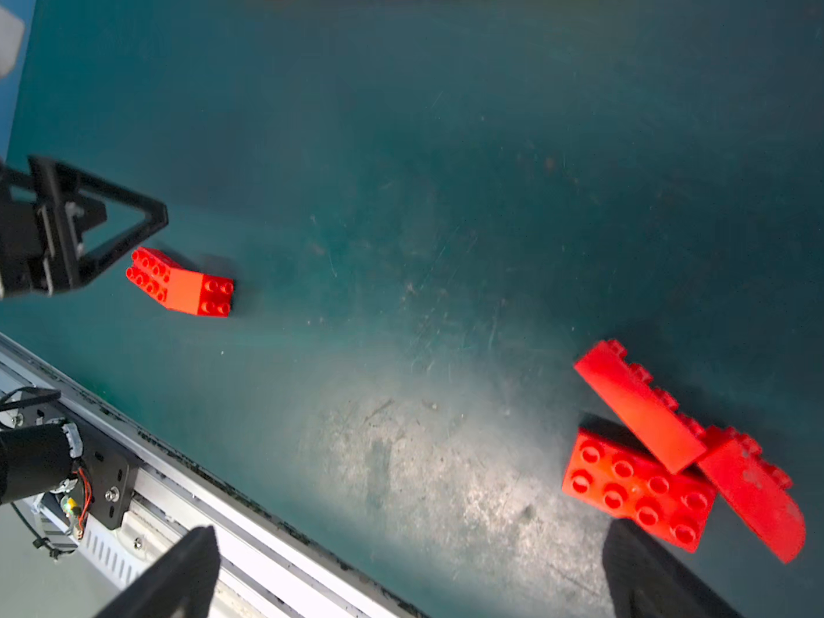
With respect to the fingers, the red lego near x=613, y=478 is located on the right.
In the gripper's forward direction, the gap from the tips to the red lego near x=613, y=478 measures 8.7 cm.
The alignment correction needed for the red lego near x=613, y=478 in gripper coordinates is 11.6 cm right and 7.1 cm down.
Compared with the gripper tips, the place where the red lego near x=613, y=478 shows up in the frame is higher.
